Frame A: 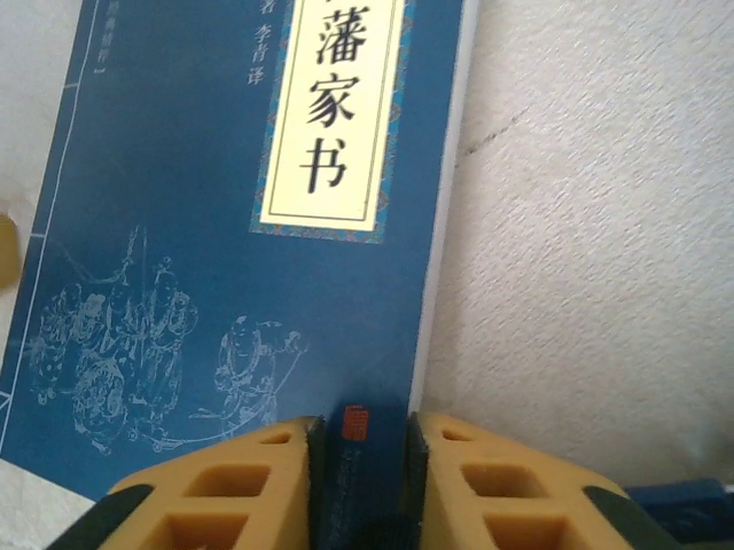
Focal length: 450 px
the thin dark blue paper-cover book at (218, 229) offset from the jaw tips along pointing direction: 0.03 m.
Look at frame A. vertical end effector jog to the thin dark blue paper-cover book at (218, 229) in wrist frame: 0.04 m up.
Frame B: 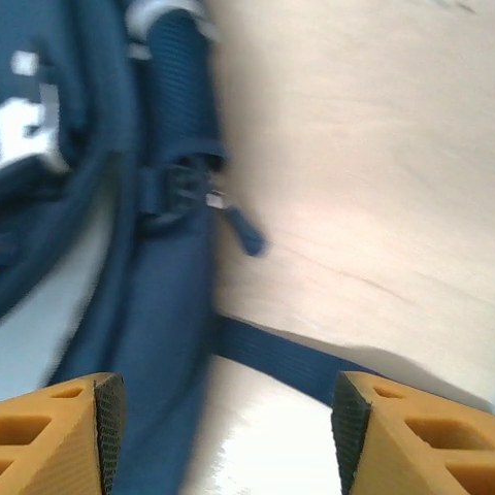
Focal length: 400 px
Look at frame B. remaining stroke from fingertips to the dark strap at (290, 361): 0.10 m.
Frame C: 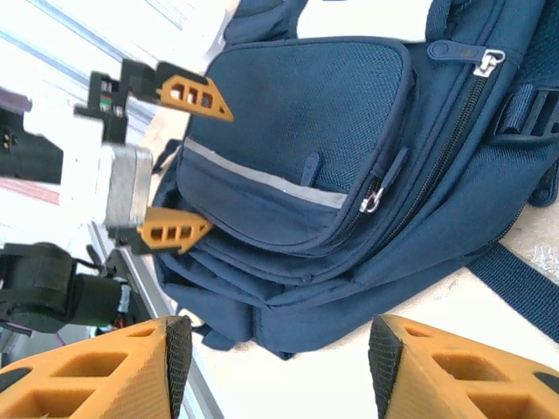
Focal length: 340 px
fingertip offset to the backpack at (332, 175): 0.03 m right; 0.01 m up; 0.11 m forward.
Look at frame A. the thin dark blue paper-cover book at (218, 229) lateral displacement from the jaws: 0.04 m left.
